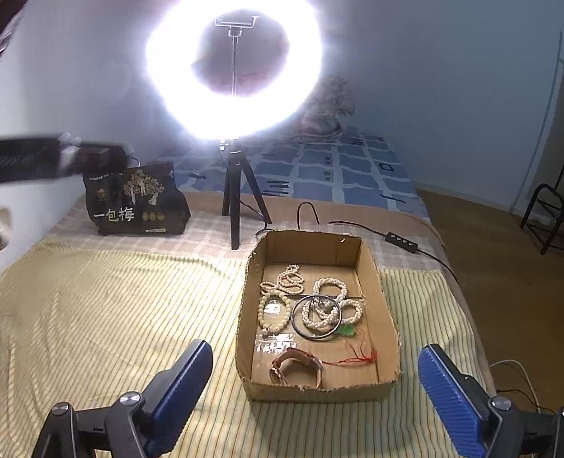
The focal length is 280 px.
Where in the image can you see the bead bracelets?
(311, 298)

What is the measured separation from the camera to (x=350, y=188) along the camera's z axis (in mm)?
822

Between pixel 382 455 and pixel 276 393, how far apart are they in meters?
0.137

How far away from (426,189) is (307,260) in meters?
1.614

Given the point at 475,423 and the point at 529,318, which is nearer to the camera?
the point at 475,423

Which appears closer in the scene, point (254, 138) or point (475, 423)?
point (475, 423)

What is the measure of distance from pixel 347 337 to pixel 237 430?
0.616ft

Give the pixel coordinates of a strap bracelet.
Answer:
(296, 368)

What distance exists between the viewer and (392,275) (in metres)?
0.455

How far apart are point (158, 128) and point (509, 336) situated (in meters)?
1.611

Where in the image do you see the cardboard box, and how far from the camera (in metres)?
(318,391), 0.230 metres

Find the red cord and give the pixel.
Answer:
[372, 357]

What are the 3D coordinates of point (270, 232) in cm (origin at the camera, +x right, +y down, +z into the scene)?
(-1.9, 0.5, 44.8)

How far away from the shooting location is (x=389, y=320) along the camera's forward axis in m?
0.301

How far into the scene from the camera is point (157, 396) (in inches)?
2.77

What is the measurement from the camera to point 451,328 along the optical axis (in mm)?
345

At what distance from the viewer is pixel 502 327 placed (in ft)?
2.434

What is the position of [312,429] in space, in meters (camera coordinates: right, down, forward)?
(0.028, 0.213, 0.241)

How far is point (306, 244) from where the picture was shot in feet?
1.504

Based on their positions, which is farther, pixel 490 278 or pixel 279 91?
pixel 490 278

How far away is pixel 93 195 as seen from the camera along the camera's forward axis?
0.513 metres
